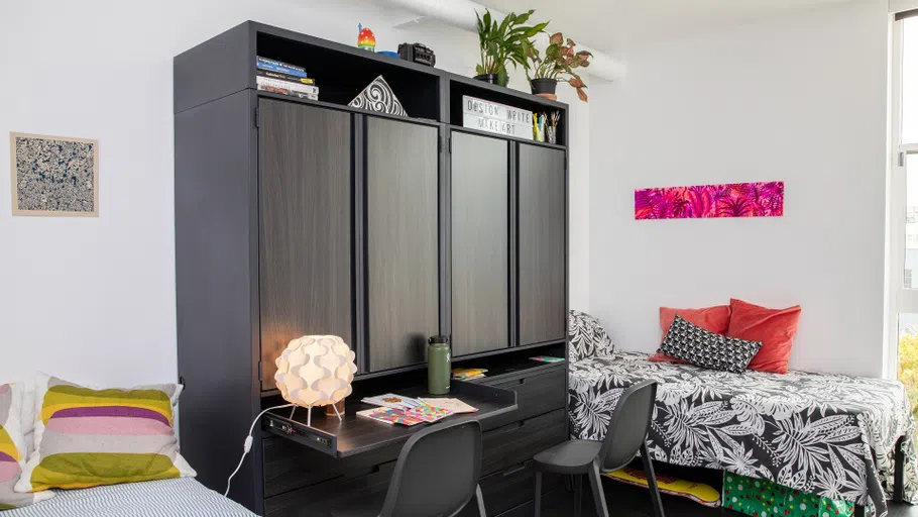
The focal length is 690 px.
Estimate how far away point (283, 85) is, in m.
2.562
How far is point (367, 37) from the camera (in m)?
2.877
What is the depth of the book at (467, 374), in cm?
335.7
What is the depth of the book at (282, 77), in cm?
254.9
